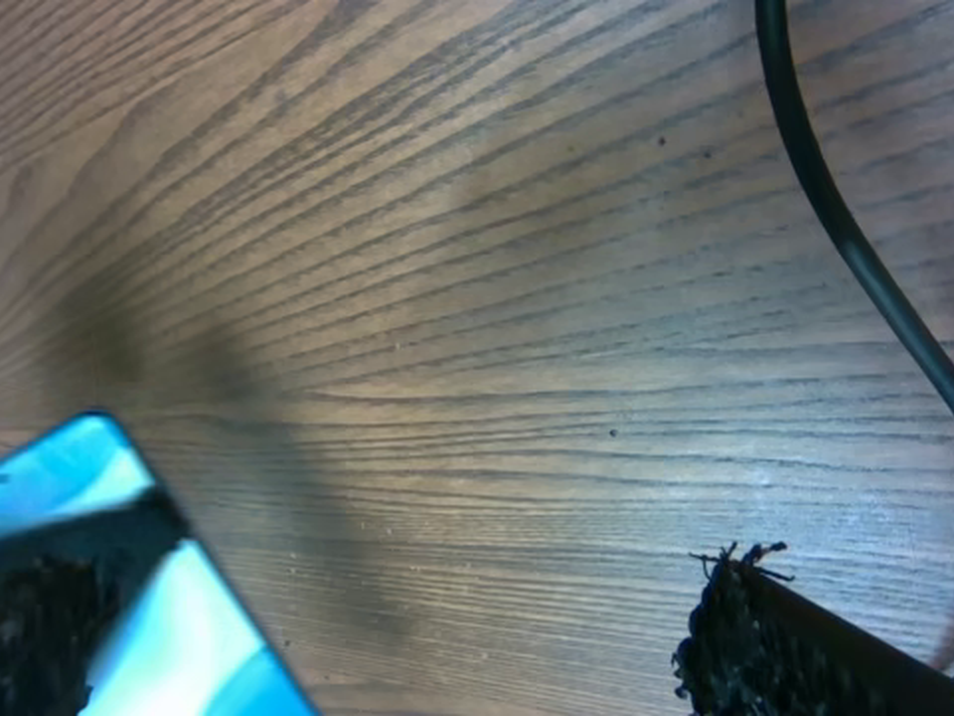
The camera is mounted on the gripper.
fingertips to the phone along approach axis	8 centimeters.
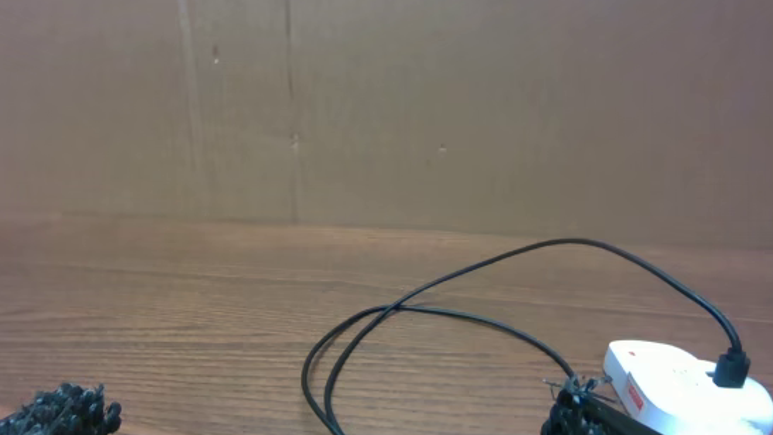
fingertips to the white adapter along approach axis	12 centimeters.
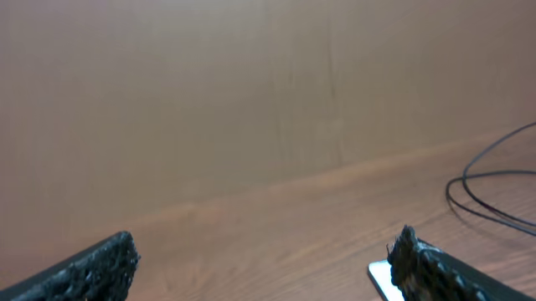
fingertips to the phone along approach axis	18 centimeters.
